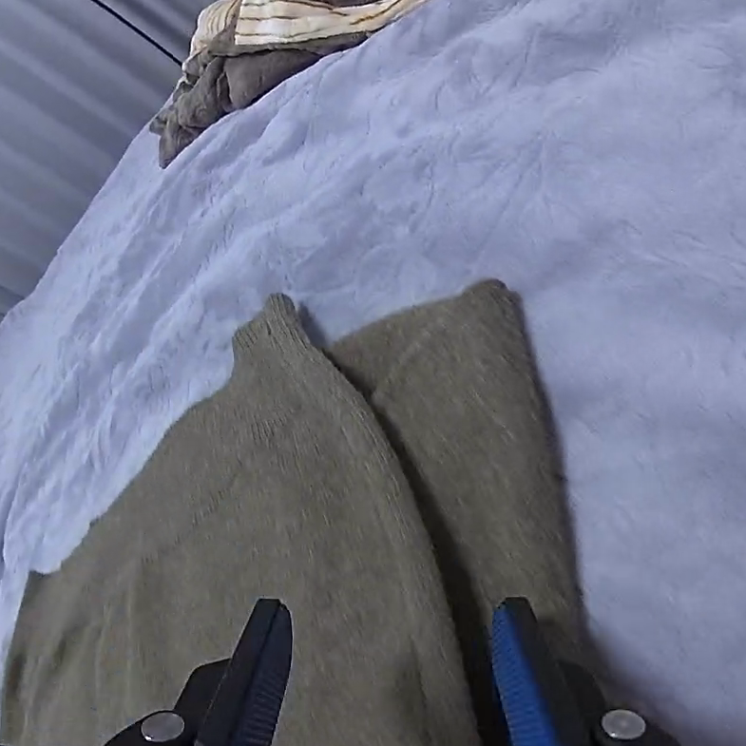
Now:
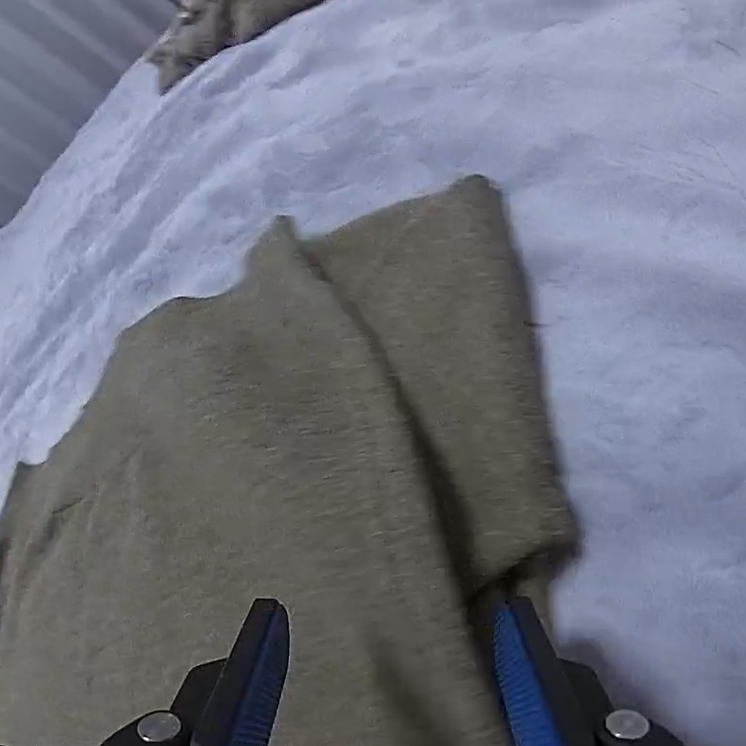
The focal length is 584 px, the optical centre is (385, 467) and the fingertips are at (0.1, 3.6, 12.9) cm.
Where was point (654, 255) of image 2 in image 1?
[713, 389]
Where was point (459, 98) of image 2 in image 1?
[465, 175]
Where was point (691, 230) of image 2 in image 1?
out of view
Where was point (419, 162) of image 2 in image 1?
[424, 257]
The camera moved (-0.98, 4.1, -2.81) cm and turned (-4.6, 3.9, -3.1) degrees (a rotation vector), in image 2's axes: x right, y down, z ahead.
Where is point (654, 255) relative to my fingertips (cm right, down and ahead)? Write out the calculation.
Same point in image 1: (713, 389)
Lens distortion: too large to triangulate
Depth ≈ 15.9 cm
Right of the camera ≈ 8.3 cm
Down from the camera ≈ -6.6 cm
From the fingertips = (right, down, depth) − fingertips = (8.3, -6.6, 15.9) − (0.1, 3.6, 12.9) = (8.2, -10.2, 3.0) cm
Would the fingertips close on that exact spot? no
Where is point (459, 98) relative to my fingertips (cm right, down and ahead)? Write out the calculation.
Same point in image 1: (465, 175)
Lens distortion: too large to triangulate
Depth ≈ 24.1 cm
Right of the camera ≈ 3.6 cm
Down from the camera ≈ -17.9 cm
From the fingertips = (right, down, depth) − fingertips = (3.6, -17.9, 24.1) − (0.1, 3.6, 12.9) = (3.5, -21.5, 11.2) cm
Would the fingertips close on that exact spot? no
